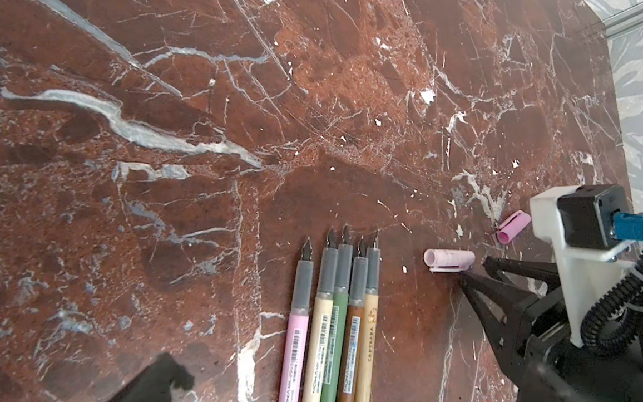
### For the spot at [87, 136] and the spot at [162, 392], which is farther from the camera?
The spot at [87, 136].

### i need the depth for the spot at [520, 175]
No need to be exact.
Around 43 centimeters.

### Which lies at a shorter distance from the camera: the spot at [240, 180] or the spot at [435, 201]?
The spot at [240, 180].

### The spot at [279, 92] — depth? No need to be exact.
Around 26 centimeters.

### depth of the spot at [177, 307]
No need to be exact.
Around 21 centimeters.

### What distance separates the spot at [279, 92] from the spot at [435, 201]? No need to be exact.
Around 17 centimeters.

